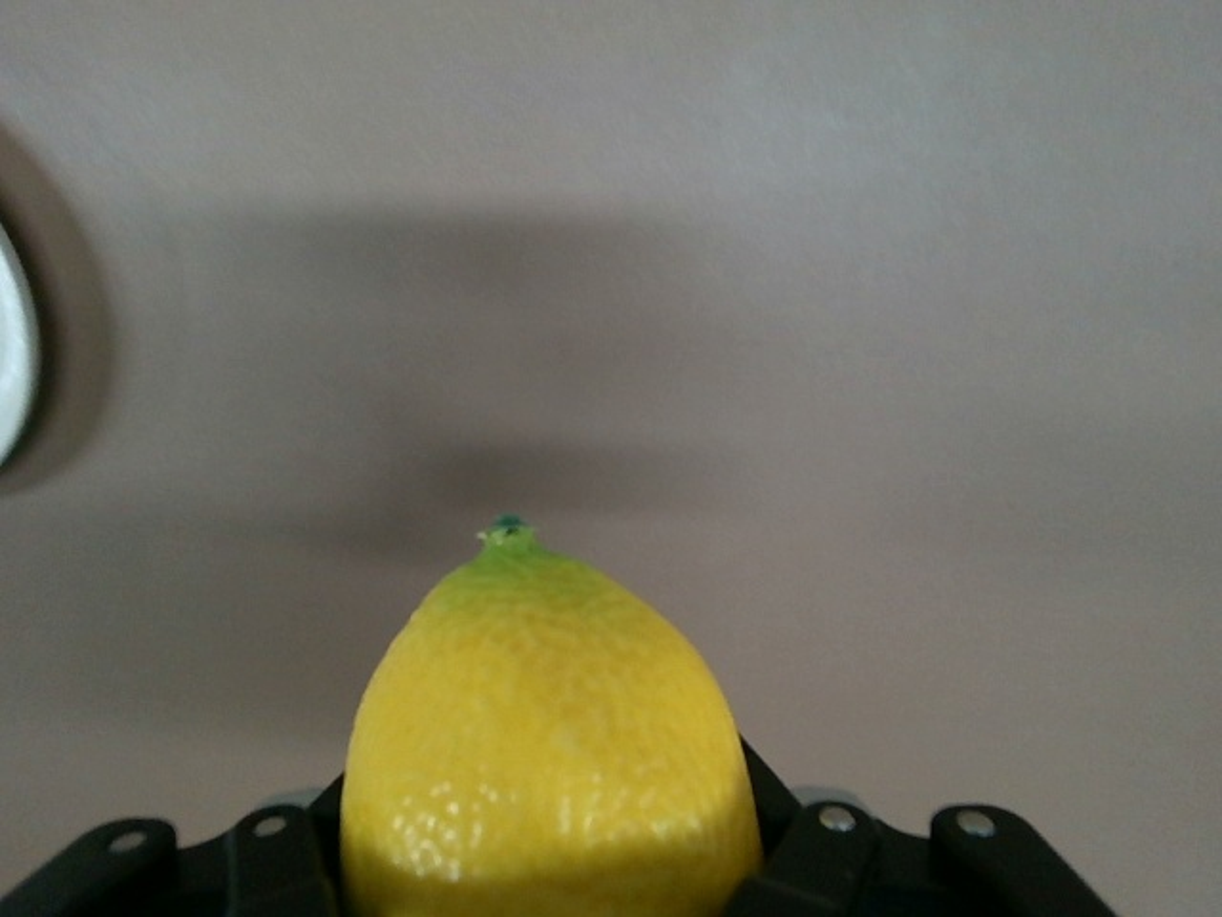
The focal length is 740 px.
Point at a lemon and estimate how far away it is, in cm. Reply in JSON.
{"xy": [545, 768], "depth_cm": 10.5}
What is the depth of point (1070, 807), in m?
0.39
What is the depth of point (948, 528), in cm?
34.0
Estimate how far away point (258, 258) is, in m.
0.32
